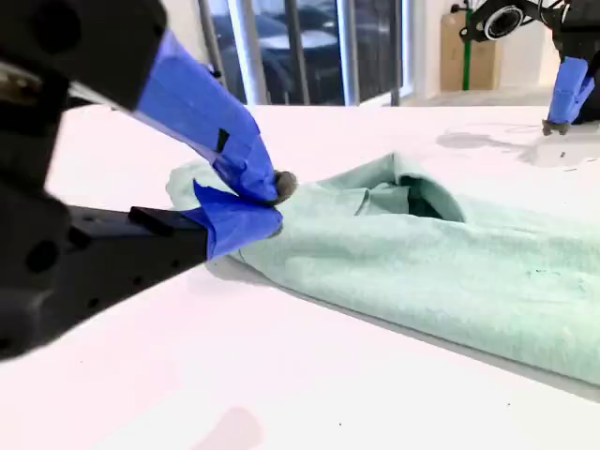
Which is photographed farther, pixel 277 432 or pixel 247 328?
pixel 247 328

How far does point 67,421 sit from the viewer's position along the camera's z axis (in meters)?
0.12

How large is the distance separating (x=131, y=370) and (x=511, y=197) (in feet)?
0.70

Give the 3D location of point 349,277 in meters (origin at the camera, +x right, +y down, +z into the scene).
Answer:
(0.011, 0.026, 0.160)

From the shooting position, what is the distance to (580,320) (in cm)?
11.9

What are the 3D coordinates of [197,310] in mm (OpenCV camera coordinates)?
(-50, 42, 164)

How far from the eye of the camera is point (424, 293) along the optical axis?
14.4 centimetres

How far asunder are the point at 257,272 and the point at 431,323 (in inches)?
3.31

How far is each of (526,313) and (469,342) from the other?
0.065 ft

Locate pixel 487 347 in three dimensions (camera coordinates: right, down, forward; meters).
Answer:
(0.050, 0.043, 0.124)

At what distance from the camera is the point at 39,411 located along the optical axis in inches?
4.96

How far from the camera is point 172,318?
0.16 meters

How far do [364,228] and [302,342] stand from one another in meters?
0.06

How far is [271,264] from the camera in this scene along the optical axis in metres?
0.18

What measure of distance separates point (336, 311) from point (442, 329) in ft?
0.13

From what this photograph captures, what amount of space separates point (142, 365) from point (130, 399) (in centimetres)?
1.4

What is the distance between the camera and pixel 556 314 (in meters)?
0.12

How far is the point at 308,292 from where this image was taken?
0.528 feet

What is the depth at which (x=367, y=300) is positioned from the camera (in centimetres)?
14.8

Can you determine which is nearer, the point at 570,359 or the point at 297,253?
the point at 570,359

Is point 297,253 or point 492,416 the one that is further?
point 297,253
